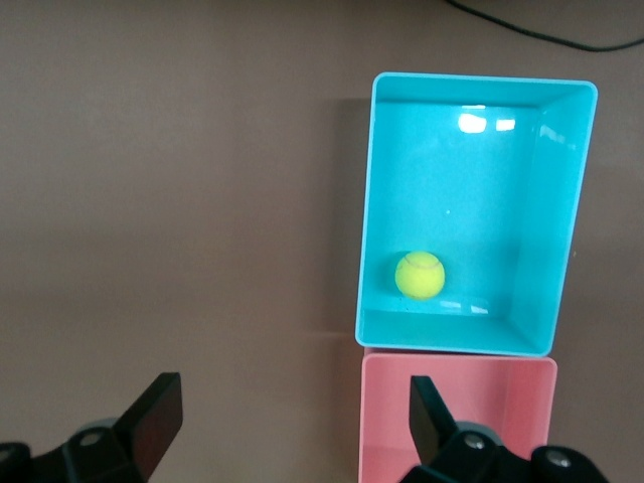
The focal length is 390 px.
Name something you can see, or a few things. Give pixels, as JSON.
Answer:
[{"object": "blue bin", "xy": [368, 200]}]

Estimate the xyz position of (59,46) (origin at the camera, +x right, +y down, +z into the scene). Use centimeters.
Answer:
(-35.7, -26.5, 52.1)

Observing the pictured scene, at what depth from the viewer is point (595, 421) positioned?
0.589 meters

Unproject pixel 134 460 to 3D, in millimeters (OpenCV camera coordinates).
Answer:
(-56, 64, 113)

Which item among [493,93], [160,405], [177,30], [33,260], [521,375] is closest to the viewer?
[160,405]

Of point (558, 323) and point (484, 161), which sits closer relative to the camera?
point (484, 161)

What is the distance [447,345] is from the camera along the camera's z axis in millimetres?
487

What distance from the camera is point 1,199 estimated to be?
1.864 ft

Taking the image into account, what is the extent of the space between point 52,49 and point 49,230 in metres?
0.252

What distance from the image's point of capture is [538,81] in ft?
1.326

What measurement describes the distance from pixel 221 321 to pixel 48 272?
0.275m

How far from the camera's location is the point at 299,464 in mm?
632

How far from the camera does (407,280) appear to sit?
1.675ft

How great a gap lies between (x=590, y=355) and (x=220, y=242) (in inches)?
22.34

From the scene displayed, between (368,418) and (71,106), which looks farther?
(368,418)

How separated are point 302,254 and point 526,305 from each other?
31.6 cm

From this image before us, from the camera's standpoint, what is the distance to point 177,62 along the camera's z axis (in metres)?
0.517

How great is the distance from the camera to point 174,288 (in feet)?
1.909
